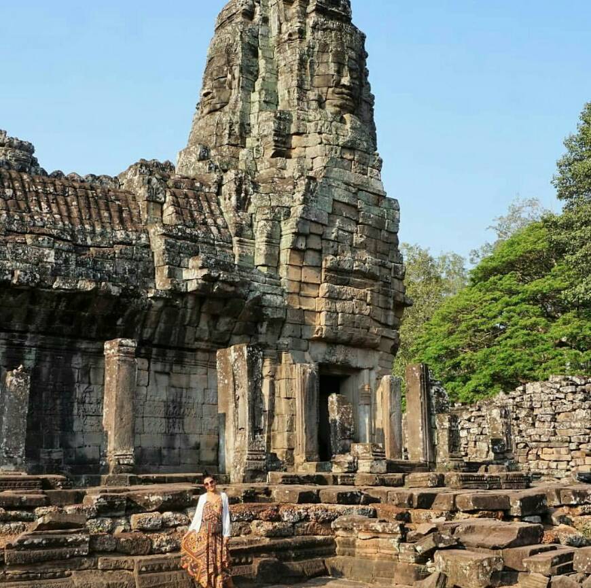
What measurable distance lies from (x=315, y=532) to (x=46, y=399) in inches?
222

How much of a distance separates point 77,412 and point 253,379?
3110mm

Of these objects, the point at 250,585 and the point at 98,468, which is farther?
the point at 98,468

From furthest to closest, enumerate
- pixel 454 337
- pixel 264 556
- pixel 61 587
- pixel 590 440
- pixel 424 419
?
1. pixel 454 337
2. pixel 590 440
3. pixel 424 419
4. pixel 264 556
5. pixel 61 587

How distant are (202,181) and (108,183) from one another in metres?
1.77

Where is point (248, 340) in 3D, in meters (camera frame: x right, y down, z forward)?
(-0.86, 0.86, 16.30)

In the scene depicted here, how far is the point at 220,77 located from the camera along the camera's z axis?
18562 millimetres

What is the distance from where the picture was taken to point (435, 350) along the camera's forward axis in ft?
99.8

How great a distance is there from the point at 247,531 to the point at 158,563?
1790 mm

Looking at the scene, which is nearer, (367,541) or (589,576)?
(589,576)

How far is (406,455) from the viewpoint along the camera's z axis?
923 inches

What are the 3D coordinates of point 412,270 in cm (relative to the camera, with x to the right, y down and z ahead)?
(516, -105, 3922)

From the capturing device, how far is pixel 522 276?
103ft

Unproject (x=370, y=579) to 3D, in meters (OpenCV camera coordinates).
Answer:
(0.85, 3.22, 9.98)

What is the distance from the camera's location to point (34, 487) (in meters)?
10.5

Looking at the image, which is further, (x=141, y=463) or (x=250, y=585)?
(x=141, y=463)

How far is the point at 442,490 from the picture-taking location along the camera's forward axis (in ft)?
40.3

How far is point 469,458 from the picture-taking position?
23.5 metres

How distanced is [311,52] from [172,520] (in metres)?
11.4

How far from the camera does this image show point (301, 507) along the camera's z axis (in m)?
11.0

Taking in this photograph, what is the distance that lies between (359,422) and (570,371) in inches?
467

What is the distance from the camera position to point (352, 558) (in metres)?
10.4

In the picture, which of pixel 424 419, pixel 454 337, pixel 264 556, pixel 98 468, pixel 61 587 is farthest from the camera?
pixel 454 337
